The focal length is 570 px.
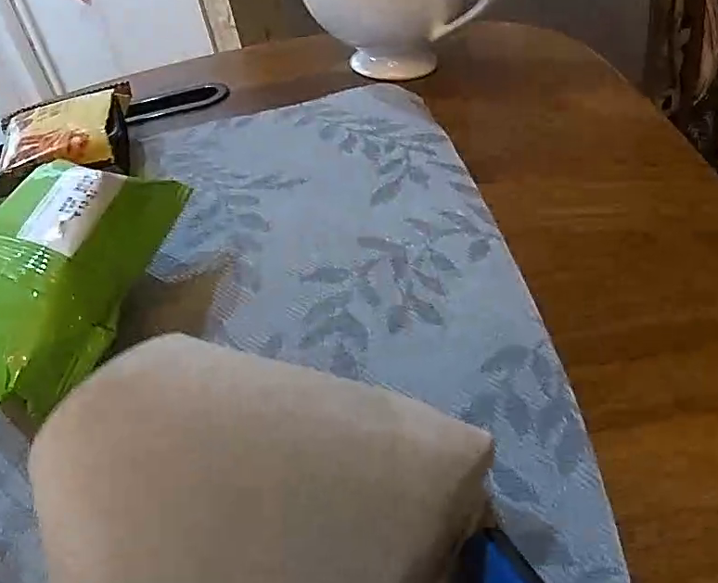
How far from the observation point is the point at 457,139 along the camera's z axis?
0.233m

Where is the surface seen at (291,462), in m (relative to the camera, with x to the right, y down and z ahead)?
(-0.012, 0.031, 0.101)

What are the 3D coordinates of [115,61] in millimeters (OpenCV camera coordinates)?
(-694, -730, 1534)

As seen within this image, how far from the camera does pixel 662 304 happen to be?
0.165 meters

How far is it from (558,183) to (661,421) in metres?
0.103

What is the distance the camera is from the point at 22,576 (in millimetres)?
112

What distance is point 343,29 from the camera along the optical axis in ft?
0.833

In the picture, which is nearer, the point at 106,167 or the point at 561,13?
the point at 106,167

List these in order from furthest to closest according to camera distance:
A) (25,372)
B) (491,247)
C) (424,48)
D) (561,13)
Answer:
(561,13) → (424,48) → (491,247) → (25,372)

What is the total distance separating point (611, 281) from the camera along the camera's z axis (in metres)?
0.172

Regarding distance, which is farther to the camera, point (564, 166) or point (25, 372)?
point (564, 166)

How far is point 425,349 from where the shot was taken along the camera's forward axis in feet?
0.513

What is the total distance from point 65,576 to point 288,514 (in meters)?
0.046

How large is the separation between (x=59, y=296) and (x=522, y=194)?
160 mm

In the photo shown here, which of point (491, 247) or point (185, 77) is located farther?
point (185, 77)

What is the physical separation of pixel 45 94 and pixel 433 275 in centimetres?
201.9

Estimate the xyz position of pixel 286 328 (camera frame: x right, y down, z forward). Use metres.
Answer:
(-0.021, 0.011, 0.165)

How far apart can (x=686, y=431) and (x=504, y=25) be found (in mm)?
286

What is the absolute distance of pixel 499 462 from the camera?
132mm

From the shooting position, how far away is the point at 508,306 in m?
0.166

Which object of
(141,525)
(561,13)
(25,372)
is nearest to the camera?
(141,525)

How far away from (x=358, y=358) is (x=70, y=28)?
1796 mm

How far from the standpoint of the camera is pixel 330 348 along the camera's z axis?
158 millimetres
